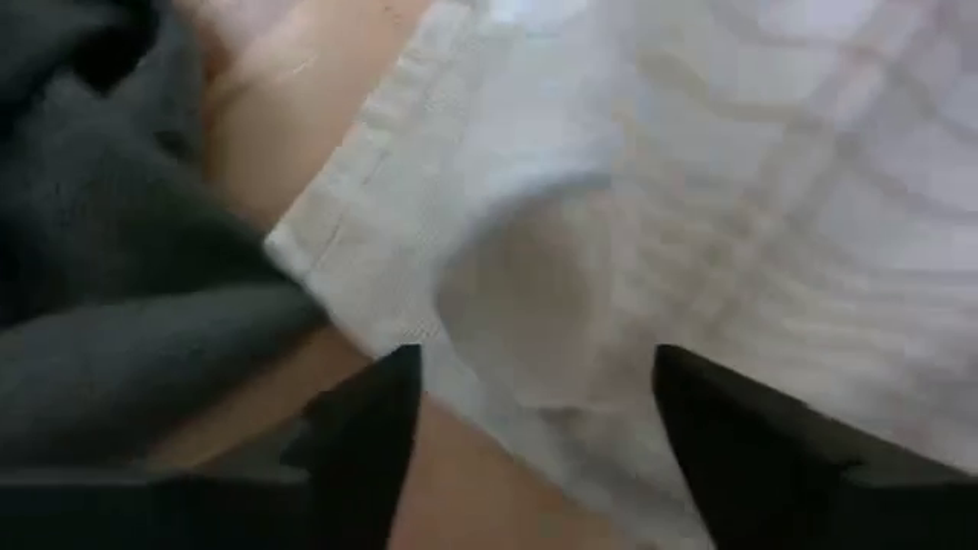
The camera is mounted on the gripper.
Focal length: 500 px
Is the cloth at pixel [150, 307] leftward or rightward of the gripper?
left
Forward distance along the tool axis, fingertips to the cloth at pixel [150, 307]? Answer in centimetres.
3
